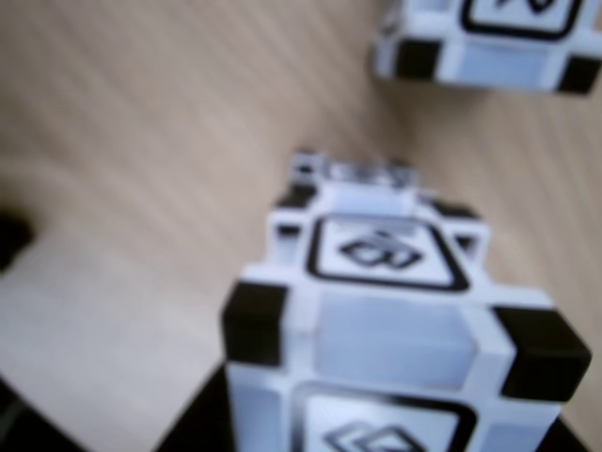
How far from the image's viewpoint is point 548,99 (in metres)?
0.124

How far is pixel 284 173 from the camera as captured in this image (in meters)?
0.141

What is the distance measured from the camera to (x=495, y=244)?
0.160 metres

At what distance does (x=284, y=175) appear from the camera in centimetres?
14.1

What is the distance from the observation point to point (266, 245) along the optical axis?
16.0 cm

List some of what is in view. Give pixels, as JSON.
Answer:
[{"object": "held cube", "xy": [391, 348]}, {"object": "lone cube", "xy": [489, 53]}]
